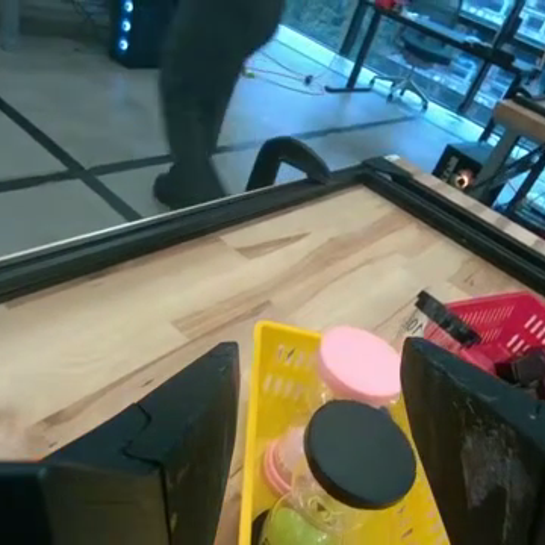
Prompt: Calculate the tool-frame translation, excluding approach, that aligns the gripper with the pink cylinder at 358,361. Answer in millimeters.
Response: right 26, down 62

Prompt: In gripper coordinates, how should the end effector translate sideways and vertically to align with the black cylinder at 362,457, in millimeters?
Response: right 21, down 76

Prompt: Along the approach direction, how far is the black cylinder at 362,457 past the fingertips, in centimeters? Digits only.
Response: 6

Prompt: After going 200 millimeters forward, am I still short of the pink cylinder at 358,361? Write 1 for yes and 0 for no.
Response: 0

